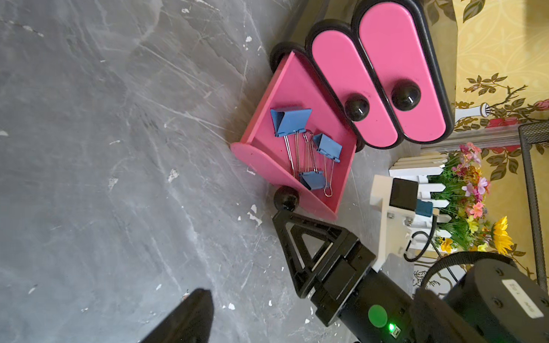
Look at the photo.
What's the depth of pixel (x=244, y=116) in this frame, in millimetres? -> 293 mm
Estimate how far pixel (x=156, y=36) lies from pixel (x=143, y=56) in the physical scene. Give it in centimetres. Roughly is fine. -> 2 cm
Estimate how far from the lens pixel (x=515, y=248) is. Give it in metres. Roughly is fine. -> 0.57 m
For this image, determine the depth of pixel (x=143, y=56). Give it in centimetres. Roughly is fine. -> 22 cm
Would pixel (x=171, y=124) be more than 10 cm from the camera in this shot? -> Yes
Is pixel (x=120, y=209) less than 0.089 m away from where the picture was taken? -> No
